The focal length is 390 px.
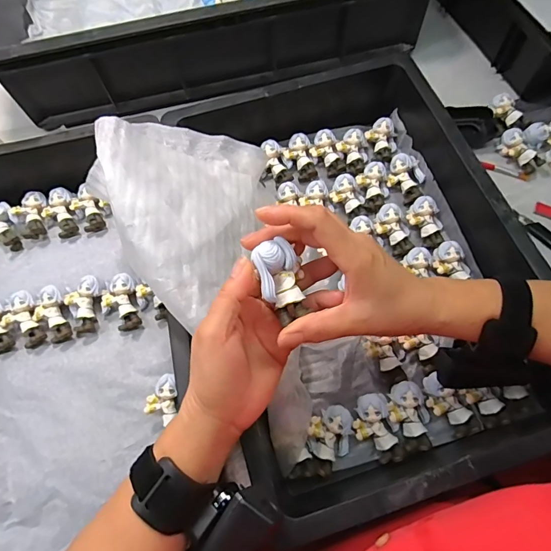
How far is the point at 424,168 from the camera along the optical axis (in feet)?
1.559

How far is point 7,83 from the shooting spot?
0.489 meters

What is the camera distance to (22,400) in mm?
395

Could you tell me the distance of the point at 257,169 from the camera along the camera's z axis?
0.435 metres

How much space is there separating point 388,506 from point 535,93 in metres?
0.546

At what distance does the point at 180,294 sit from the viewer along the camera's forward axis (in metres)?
0.309

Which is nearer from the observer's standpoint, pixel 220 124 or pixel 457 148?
pixel 457 148

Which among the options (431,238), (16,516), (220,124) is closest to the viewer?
(16,516)

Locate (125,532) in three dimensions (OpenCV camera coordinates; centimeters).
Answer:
(-9.0, 15.3, 23.1)

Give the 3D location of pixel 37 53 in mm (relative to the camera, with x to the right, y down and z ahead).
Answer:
(-272, -254, 449)

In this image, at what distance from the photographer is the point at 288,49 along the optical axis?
0.531 m

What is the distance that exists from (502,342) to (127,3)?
0.690m

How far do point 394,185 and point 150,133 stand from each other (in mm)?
298

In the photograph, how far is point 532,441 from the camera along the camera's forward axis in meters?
0.301

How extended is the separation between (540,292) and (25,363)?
1.604ft

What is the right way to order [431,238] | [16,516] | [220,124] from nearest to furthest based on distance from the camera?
[16,516]
[431,238]
[220,124]

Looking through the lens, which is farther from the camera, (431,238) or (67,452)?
(431,238)

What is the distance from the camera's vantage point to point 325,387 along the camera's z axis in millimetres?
394

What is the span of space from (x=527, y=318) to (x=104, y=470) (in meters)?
0.392

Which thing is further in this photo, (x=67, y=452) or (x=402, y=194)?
(x=402, y=194)

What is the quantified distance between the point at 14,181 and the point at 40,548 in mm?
390

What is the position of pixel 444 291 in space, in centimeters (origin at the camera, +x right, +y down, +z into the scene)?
(12.7, 1.2, 28.7)

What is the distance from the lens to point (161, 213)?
32.6 centimetres
